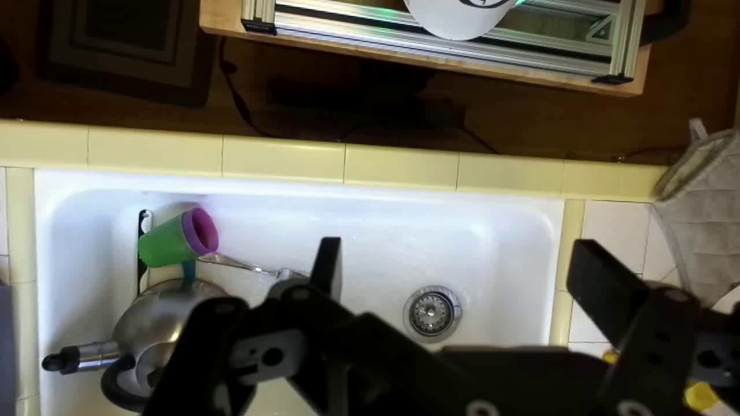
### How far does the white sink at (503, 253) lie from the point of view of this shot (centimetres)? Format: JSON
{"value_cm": 76.6}

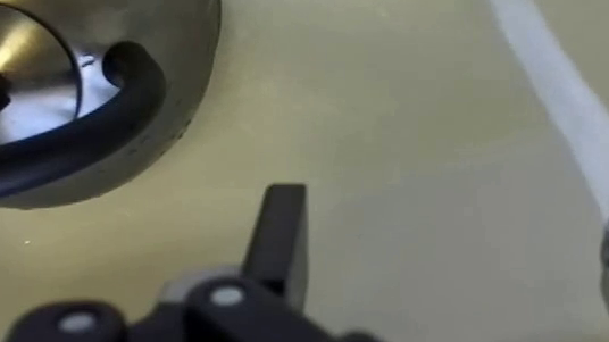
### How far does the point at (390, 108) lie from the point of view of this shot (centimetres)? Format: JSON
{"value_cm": 52.6}

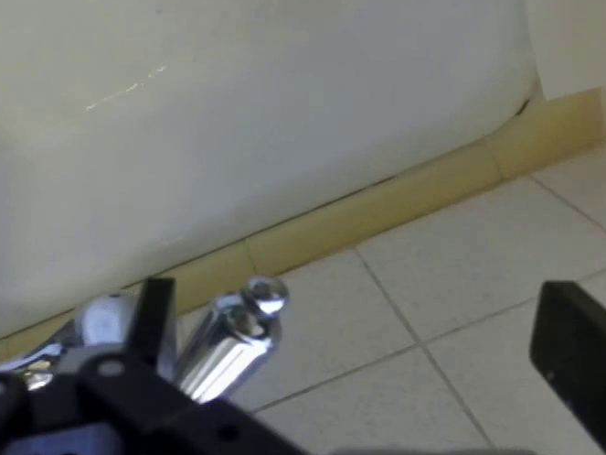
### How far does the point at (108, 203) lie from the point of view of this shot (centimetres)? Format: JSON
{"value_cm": 41.6}

